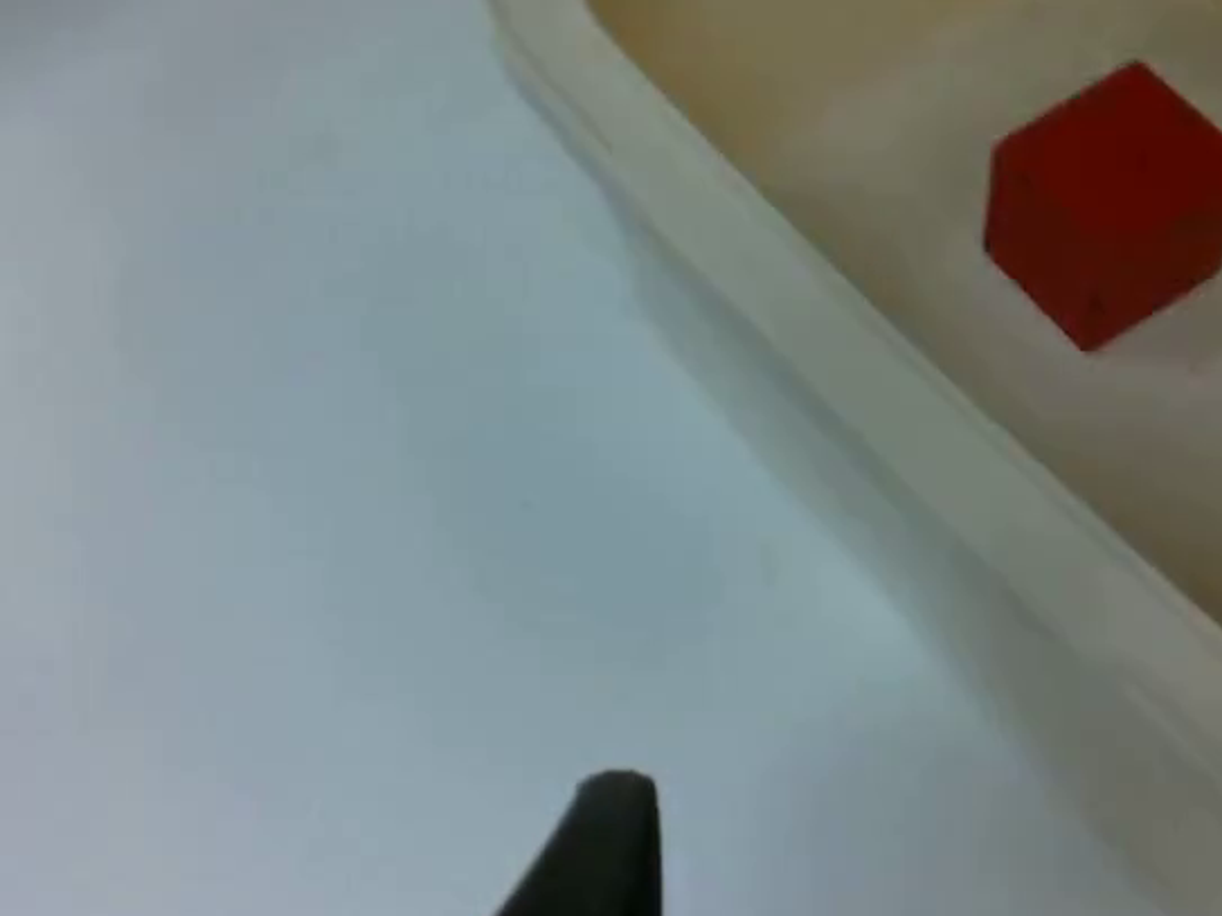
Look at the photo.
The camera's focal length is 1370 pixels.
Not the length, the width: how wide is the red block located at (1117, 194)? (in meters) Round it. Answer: 0.06
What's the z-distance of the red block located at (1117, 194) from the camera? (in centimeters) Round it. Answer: 35
